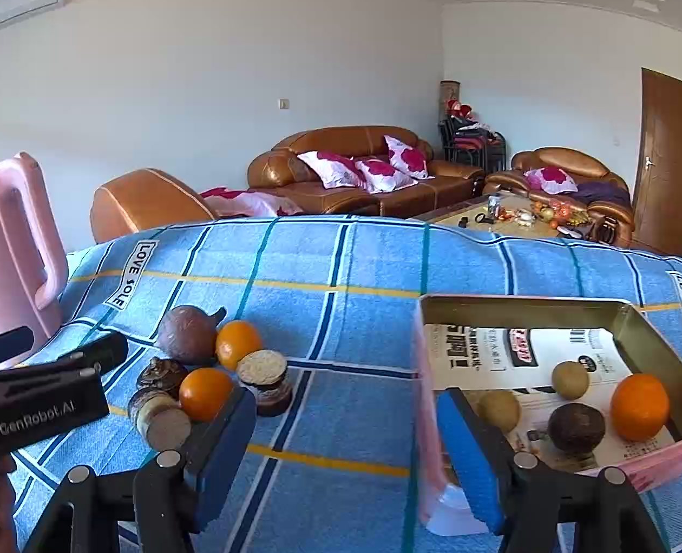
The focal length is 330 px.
Input: So how far away from us is the dark round fruit at 576,428 in this picture (centimeters)?
Output: About 14 centimetres from the camera.
Input: Let me know the depth of the surface at 571,317. Give it in centimeters.
Output: It's about 23 centimetres away.
Input: What distance is the surface at 277,68 from the camera at (centimeters)?
Output: Close to 228 centimetres.
Input: Am I right that the surface at 179,346 is closer to the camera than the surface at 114,447, or not?
Output: No
Input: Compared to the surface at 376,384, how much farther from the lens is the surface at 293,41 (centimeters)?
Output: 205 centimetres farther.
Input: Estimate, in the real 3D scene, the distance from the dark round fruit at 576,428 to the surface at 581,152. Give it in centimeters.
Output: That's roughly 392 centimetres.
